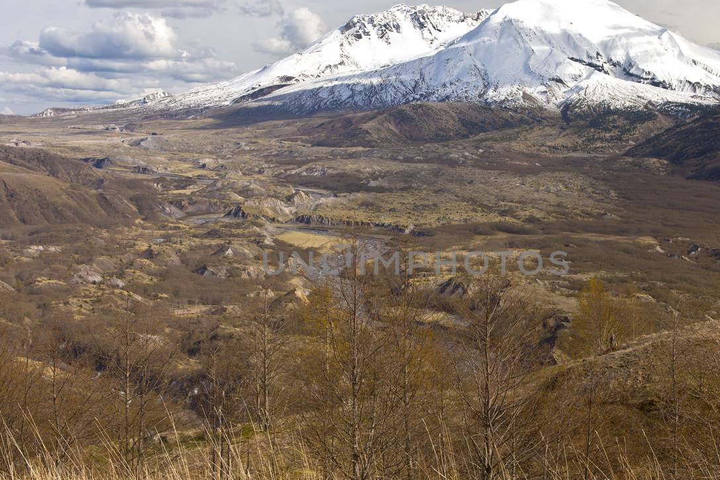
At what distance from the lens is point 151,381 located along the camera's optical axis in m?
41.4

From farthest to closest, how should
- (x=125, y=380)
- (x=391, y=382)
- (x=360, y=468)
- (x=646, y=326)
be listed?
(x=646, y=326) → (x=125, y=380) → (x=391, y=382) → (x=360, y=468)

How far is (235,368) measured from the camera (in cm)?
3280

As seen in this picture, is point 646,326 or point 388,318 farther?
point 646,326

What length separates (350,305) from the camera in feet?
57.0

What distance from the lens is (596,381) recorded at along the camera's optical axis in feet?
81.3

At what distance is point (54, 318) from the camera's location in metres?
71.0

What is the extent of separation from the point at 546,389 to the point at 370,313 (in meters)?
12.1

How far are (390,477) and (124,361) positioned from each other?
55.6 ft

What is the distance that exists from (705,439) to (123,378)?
2318cm

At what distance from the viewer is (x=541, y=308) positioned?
49235 millimetres

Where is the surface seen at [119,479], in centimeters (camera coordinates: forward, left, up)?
(859, 325, -328)

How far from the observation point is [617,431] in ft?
73.1

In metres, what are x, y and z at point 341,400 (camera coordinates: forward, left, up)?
(17.69, 0.51, -4.64)

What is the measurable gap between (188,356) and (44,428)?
107 ft

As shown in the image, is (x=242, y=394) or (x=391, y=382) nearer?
(x=391, y=382)

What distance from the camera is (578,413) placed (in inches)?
889

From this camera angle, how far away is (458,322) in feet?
171

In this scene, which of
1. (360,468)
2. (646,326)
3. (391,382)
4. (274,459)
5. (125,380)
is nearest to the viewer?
(274,459)

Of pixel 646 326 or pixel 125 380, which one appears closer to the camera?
pixel 125 380

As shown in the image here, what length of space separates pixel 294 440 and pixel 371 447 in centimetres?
346

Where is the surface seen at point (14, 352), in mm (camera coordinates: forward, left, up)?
(35363, 18872, -6282)

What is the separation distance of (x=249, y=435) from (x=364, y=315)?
20.7ft
